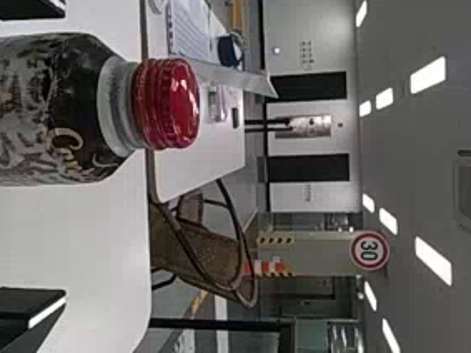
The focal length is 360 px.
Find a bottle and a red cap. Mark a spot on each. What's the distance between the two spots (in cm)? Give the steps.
Bottle: at (54, 107), depth ≈ 13.2 cm
Red cap: at (167, 90), depth ≈ 14.2 cm
Gap across the image ≈ 4.0 cm
Depth gap = 14.2 − 13.2 = 1.0 cm
Total distance = √(gap across the image² + depth gap²) = √(4.0² + 1.0²) = 4.1 cm
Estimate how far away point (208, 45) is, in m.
1.176
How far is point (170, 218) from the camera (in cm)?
104.8
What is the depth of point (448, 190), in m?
3.841
